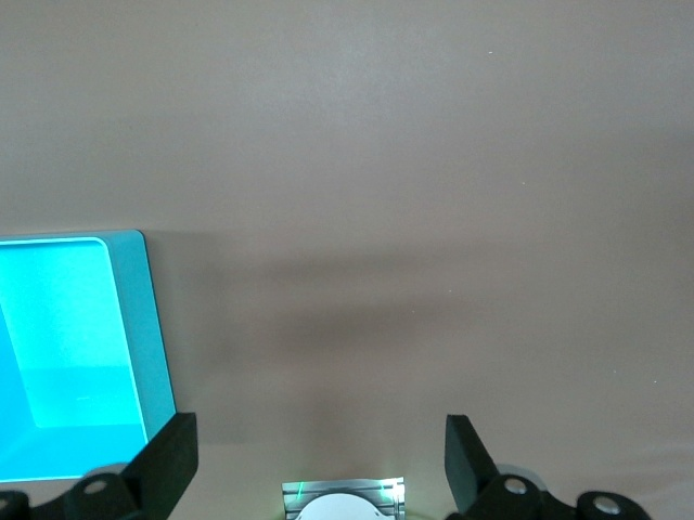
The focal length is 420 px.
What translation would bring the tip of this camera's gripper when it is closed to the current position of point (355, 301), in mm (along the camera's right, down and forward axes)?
(17, -11, 419)

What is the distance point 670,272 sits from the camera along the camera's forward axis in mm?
566

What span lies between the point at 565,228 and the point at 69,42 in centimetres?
66.1

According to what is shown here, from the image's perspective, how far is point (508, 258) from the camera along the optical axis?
56.4 centimetres

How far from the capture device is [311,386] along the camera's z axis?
61.9cm

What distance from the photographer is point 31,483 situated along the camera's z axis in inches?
26.27

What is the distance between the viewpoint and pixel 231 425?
2.096ft

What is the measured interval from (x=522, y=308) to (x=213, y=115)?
0.482m

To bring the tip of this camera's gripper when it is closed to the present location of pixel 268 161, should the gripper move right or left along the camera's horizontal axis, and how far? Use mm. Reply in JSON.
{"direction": "left", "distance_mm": 94}

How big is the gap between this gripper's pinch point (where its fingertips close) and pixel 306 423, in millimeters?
507

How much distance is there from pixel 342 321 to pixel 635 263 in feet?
1.335

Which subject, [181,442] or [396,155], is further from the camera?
[396,155]

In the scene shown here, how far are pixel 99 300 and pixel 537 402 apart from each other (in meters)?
0.650

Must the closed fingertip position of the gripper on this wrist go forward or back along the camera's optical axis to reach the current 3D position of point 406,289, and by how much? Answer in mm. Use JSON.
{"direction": "forward", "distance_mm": 413}

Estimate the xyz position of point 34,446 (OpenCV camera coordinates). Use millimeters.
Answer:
(-455, 262, 600)

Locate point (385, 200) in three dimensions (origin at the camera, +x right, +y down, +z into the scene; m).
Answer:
(0.046, -0.083, 0.546)

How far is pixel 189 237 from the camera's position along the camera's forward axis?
0.562 m

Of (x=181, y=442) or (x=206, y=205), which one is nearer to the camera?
(x=181, y=442)

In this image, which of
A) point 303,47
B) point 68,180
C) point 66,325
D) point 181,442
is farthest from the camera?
point 66,325

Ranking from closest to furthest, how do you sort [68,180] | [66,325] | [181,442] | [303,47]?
[181,442], [303,47], [68,180], [66,325]

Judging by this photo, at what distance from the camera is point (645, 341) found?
1.945 ft

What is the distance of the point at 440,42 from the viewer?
19.54 inches

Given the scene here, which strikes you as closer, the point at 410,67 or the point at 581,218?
the point at 410,67

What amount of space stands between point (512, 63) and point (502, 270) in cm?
25.9

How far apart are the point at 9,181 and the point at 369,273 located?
0.489 metres

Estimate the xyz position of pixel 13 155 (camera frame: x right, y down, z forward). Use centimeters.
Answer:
(-43.4, -14.1, 53.7)

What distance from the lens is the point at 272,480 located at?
664mm
